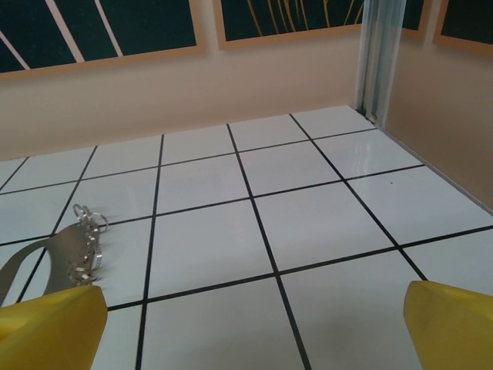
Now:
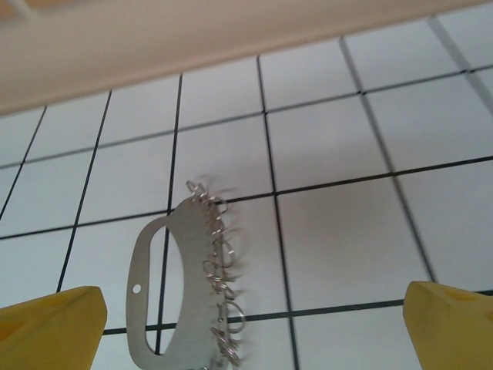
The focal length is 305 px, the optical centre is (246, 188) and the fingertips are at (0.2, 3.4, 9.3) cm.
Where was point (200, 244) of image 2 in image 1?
[73, 256]
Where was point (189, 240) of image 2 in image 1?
[64, 254]
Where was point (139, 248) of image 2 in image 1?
[7, 268]
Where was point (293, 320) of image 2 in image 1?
[147, 305]
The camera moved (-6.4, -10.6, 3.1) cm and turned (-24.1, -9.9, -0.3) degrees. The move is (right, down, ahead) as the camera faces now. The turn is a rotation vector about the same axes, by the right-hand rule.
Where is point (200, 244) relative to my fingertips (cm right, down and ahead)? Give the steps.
Same point in image 1: (73, 256)
Lens distortion: small
With the camera's turn undone = (73, 256) rotated by (24.1, 9.9, 0.3) degrees = (138, 125)
Disparity in y = 125 − 244 = -119 px
Pixels from centre = 125 − 188 = -63 px
Depth = (focal length × move down − pixels from centre × move ahead) / disparity = (305 × (-10.6) − (-63) × 3.1) / (-119) = (-3233 − (-195.3)) / (-119) = -3037.7 / (-119) = 25.5 cm
Right of the camera = (x − centre x) × depth / focal length = (200 − 246) × 25.5 / 305 = -3.8 cm
Down from the camera = (y − centre y) × depth / focal length = (244 − 188) × 25.5 / 305 = 4.7 cm
Offset = (right, down, depth) − fingertips = (-3.8, 4.7, 25.5) − (0.2, 3.4, 9.3) = (-4.0, 1.3, 16.2) cm
Between the fingers? no
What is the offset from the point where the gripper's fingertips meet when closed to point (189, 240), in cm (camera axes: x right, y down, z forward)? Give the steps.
Same point in image 1: (64, 254)
Lens distortion: small
With the camera's turn undone = (64, 254) rotated by (24.1, 9.9, 0.3) degrees = (130, 123)
Disparity in y = 123 − 240 = -117 px
Pixels from centre = 123 − 188 = -65 px
Depth = (focal length × move down − pixels from centre × move ahead) / disparity = (305 × (-10.6) − (-65) × 3.1) / (-117) = (-3233 − (-201.5)) / (-117) = -3031.5 / (-117) = 25.9 cm
Right of the camera = (x − centre x) × depth / focal length = (189 − 246) × 25.9 / 305 = -4.8 cm
Down from the camera = (y − centre y) × depth / focal length = (240 − 188) × 25.9 / 305 = 4.4 cm
Offset = (right, down, depth) − fingertips = (-4.8, 4.4, 25.9) − (0.2, 3.4, 9.3) = (-5.0, 1.0, 16.6) cm
Between the fingers? no
